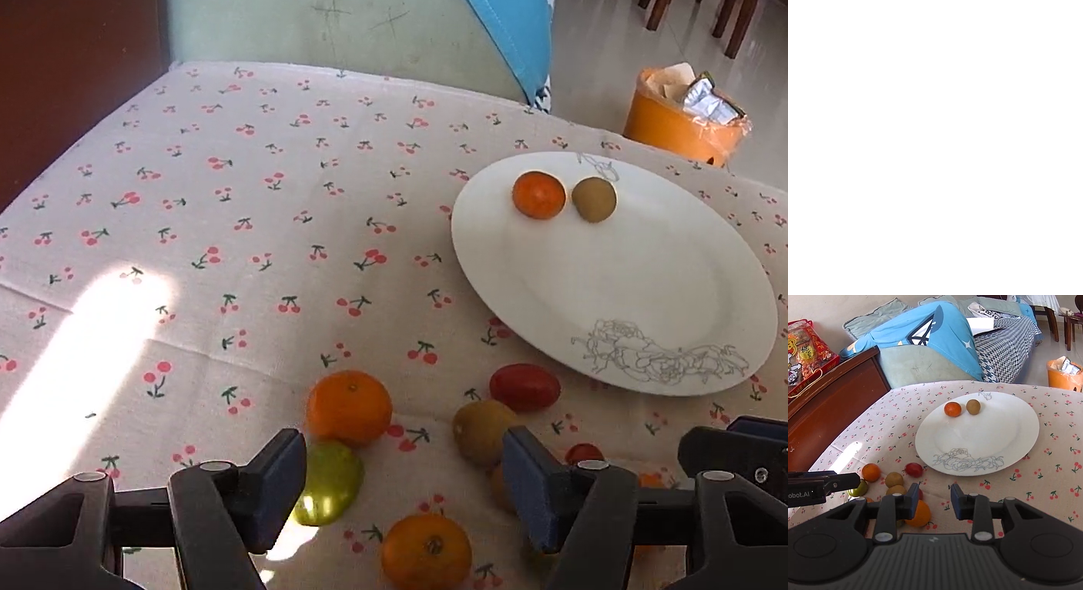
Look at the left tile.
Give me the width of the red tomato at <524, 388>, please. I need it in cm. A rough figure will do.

2cm

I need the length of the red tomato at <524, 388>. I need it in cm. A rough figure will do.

3cm

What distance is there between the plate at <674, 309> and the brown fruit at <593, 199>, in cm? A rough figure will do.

9cm

